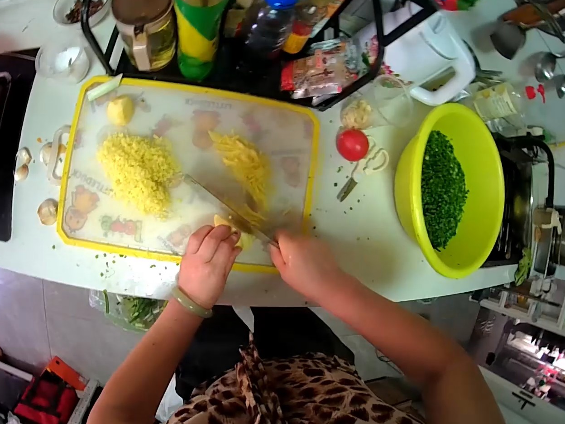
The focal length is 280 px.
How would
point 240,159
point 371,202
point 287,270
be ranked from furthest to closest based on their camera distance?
point 371,202 > point 240,159 > point 287,270

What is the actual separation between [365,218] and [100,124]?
522 millimetres

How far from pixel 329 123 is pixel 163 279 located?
421 millimetres

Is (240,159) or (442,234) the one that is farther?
(442,234)

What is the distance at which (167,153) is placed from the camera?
410mm

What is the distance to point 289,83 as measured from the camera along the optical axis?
455 millimetres

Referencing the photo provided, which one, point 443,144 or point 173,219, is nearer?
point 173,219

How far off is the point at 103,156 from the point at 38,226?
19.7 cm

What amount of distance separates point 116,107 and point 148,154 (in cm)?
9.3

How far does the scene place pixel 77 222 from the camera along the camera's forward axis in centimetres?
36.9

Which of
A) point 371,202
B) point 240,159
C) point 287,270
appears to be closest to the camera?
point 287,270

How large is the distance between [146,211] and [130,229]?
4.3 centimetres

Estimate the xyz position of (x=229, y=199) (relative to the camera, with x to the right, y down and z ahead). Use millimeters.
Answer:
(-86, -20, 448)

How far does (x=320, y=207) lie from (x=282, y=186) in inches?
3.44

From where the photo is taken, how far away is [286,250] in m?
0.377

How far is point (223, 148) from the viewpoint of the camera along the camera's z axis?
17.13 inches

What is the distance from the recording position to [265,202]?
468 mm

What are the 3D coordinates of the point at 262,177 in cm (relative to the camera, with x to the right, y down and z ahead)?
(-3.2, -5.5, 43.6)

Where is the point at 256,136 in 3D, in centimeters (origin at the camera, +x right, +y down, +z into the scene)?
(-4.2, -12.9, 46.2)

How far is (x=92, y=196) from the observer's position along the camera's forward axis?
37.6 centimetres

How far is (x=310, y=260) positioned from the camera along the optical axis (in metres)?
0.368

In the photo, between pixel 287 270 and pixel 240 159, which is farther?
pixel 240 159

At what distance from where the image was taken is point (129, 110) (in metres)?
0.372
